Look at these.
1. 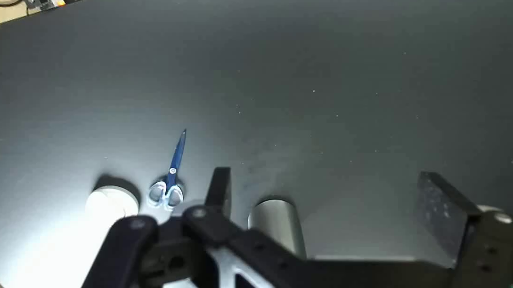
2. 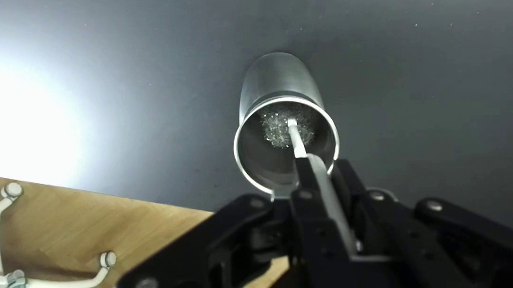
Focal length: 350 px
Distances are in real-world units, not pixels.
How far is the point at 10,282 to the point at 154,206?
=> Just about 52.1 cm.
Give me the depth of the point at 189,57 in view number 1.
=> 50.7 cm, roughly.
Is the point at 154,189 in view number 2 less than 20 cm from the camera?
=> no
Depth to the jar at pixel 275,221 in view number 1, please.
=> I'd say 60.3 cm.
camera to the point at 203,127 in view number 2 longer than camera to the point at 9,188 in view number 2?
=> no
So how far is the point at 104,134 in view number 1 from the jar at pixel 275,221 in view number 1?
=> roughly 32.0 cm
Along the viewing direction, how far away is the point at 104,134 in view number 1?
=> Estimated at 55.8 cm.
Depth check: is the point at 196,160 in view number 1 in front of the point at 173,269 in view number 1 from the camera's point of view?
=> no
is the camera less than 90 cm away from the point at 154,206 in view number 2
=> no
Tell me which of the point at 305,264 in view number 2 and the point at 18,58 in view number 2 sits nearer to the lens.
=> It's the point at 305,264 in view number 2.
